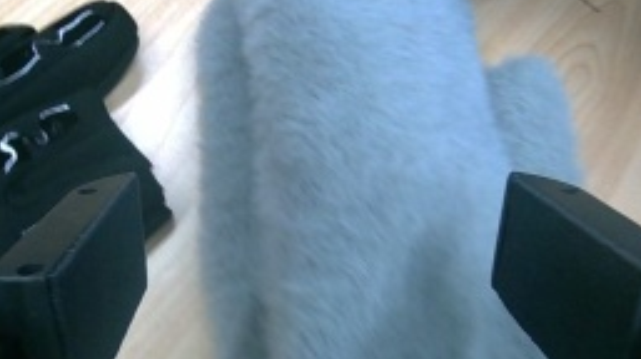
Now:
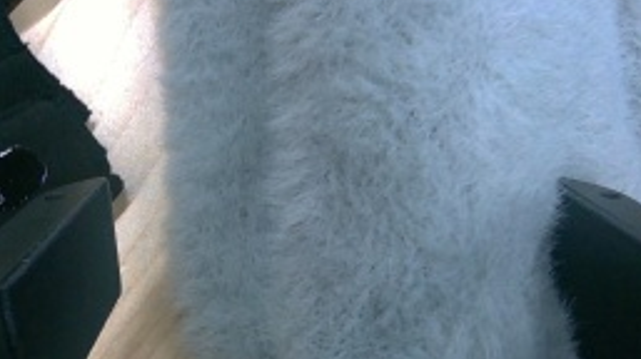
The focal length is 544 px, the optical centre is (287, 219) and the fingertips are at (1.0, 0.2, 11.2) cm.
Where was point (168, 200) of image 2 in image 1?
[201, 221]
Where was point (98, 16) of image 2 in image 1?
[159, 102]
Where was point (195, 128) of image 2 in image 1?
[219, 175]
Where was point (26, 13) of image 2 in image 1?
[114, 101]
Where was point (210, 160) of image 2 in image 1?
[227, 193]
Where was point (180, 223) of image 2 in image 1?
[208, 234]
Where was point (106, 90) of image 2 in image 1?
[163, 152]
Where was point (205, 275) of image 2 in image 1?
[221, 265]
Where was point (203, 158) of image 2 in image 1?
[223, 192]
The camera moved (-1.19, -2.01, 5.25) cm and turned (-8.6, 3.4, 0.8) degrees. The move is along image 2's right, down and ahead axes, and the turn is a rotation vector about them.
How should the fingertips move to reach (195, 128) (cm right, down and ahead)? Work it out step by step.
In image 1: (219, 175)
Lens distortion: small
With the camera's turn undone = (219, 175) rotated by (8.6, -3.4, -0.8) degrees = (183, 92)
Shift in y = 92 - 128 = -36 px
Pixels from centre = 92 - 219 = -127 px
Depth = (focal length × move down - pixels from centre × move ahead) / shift = (544 × (-2.01) - (-127) × 5.25) / (-36) = (-1093.44 - (-666.75)) / (-36) = -426.69 / (-36) = 11.9 cm
Right of the camera = (x - centre x) × depth / focal length = (195 - 287) × 11.9 / 544 = -2.0 cm
Down from the camera = (y - centre y) × depth / focal length = (128 - 219) × 11.9 / 544 = -2.0 cm
From the fingertips = (right, down, depth) - fingertips = (-2.0, -2.0, 11.9) - (1.0, 0.2, 11.2) = (-3.0, -2.2, 0.7) cm
Is that point where the fingertips would close? no
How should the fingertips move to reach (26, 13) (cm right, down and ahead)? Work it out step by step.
In image 1: (114, 101)
Lens distortion: small
With the camera's turn undone = (114, 101) rotated by (8.6, -3.4, -0.8) degrees = (66, 11)
Shift in x = 66 - 26 = 40 px
Pixels from centre = 66 - 287 = -221 px
Depth = (focal length × move right - pixels from centre × move ahead) / shift = (544 × (-1.19) - (-221) × 5.25) / 40 = (-647.36 - (-1160.25)) / 40 = 512.89 / 40 = 12.8 cm
Right of the camera = (x - centre x) × depth / focal length = (26 - 287) × 12.8 / 544 = -6.1 cm
Down from the camera = (y - centre y) × depth / focal length = (13 - 219) × 12.8 / 544 = -4.8 cm
From the fingertips = (right, down, depth) - fingertips = (-6.1, -4.8, 12.8) - (1.0, 0.2, 11.2) = (-7.1, -5.0, 1.6) cm
Is that point where the fingertips would close? no
